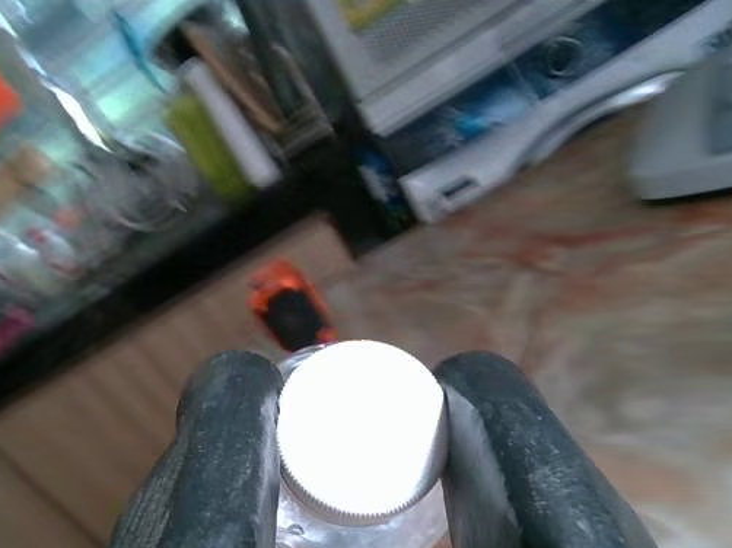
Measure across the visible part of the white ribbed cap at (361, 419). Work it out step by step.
Real span ≈ 2.9 cm
Opposite edges: (361, 341), (361, 522)
Span in the image = 522 - 341 = 181 px
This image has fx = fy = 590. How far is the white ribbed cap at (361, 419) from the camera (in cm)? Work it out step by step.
Depth = focal length × real span / span in the image = 590 × 2.9 / 181 = 9.5 cm
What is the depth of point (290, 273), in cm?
61.2
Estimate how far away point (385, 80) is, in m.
0.865
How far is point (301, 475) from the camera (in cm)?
8.8
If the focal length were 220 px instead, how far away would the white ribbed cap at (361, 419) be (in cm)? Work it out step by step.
Depth = focal length × real span / span in the image = 220 × 2.9 / 181 = 3.5 cm
